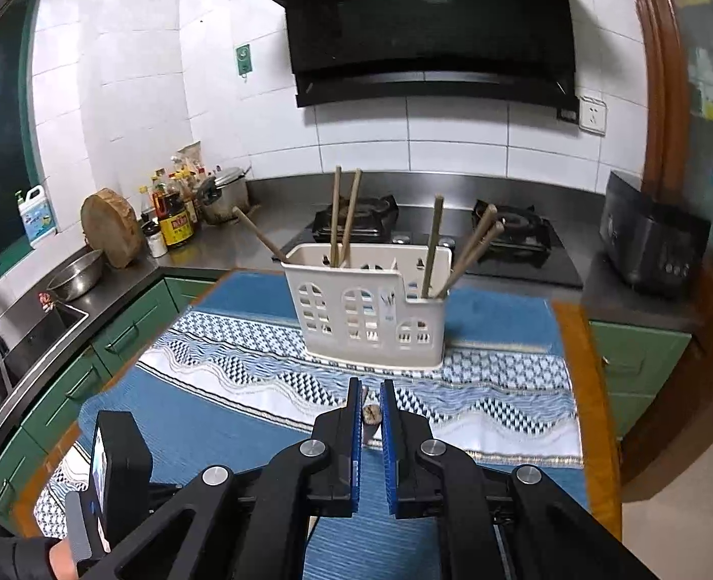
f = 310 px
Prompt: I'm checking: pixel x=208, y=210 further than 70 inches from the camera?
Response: no

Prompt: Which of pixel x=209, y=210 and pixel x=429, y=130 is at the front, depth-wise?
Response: Pixel x=429, y=130, it seems.

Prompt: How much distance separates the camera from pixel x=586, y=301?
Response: It's roughly 20.0 inches from the lens.

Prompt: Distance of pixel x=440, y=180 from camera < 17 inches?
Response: no

